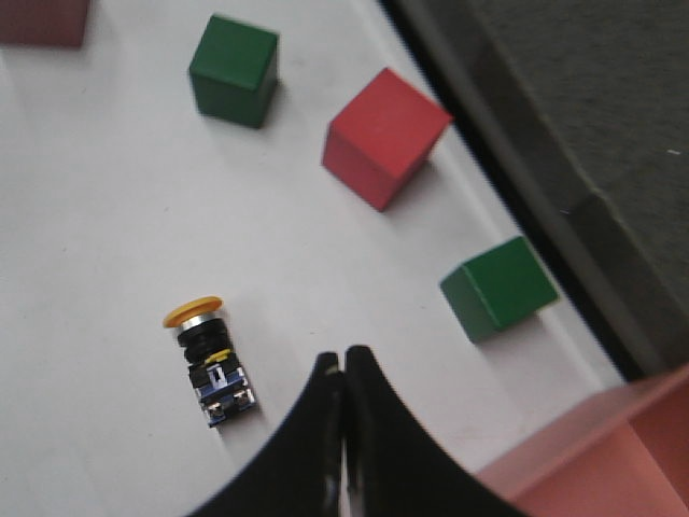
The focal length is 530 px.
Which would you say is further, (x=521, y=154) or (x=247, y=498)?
(x=521, y=154)

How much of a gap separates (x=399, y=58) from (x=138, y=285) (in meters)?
0.253

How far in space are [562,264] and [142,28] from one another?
0.343 meters

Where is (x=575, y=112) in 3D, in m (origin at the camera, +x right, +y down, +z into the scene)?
(0.130, -0.077, 0.304)

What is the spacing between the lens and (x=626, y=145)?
0.300 m

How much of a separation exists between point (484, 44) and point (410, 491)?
0.333m

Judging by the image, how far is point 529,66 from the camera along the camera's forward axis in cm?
31.8

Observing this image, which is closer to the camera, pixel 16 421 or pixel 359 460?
pixel 359 460

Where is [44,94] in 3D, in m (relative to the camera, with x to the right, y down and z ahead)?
(-0.211, -0.106, 0.368)

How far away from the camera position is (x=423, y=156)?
0.340m

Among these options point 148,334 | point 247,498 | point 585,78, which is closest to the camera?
point 247,498

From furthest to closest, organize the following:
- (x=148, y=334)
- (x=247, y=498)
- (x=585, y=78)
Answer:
(x=148, y=334), (x=585, y=78), (x=247, y=498)

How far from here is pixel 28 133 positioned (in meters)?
0.361

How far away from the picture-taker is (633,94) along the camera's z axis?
1.015 feet

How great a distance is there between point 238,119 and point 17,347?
0.661 ft

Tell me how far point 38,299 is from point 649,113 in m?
0.386

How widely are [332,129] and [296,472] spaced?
0.925 ft

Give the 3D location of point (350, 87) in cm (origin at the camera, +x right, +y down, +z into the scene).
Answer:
(0.1, -12.0, 39.8)

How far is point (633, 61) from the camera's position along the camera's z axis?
315 millimetres

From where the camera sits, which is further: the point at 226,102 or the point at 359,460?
the point at 226,102

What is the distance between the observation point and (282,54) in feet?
1.306

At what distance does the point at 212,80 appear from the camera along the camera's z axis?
1.108 ft

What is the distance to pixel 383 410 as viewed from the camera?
0.086 m
